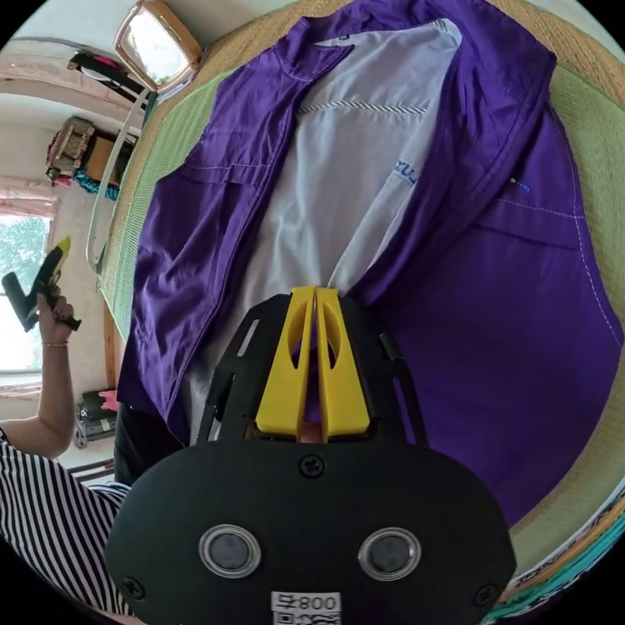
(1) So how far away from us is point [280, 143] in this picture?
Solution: Approximately 167 millimetres.
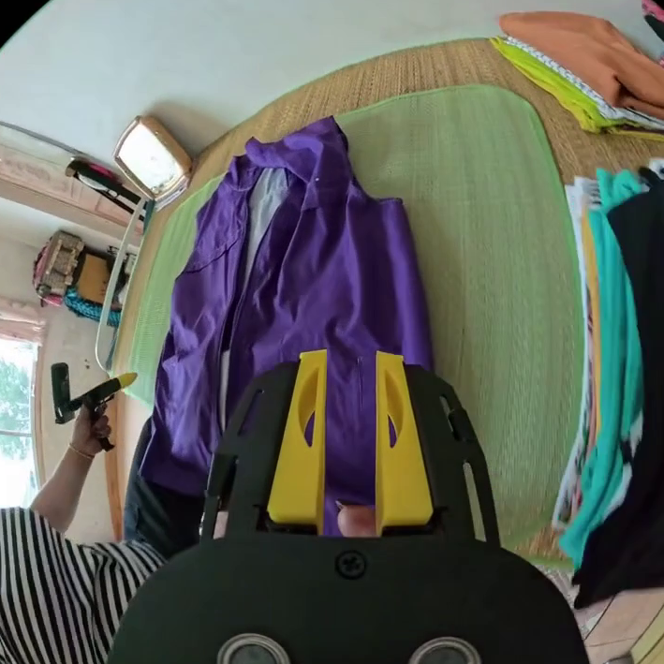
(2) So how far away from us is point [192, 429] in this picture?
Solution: Approximately 392 millimetres.
